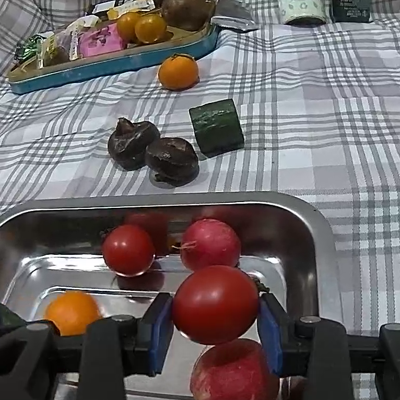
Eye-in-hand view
As seen in the photo, which lies farther from the camera: the red tomato at pixel 216,304 or the red-pink fruit at pixel 233,374? Tell me briefly.
Answer:
The red-pink fruit, I'd say.
What's the depth to the point at 97,170? (Unit: cm) Tell me briefly.
Answer:
That's 32.9 centimeters.
Please report the distance between the lens and the point at 399,184. (Unit: cm) Tell me briefly.
Answer:
It's 25.2 centimeters away.
What is the depth value of the point at 307,31? (Unit: cm) Tell me briefly.
Answer:
The point at 307,31 sits about 48.1 centimeters away.
Figure out whether the point at 379,320 or the point at 207,297 is nearer the camera. Tell me briefly.
Answer:
It looks like the point at 207,297 is nearer.
How do the point at 21,370 and the point at 117,181 compare, which is closer to the camera? Tell me briefly.
Answer:
That's the point at 21,370.
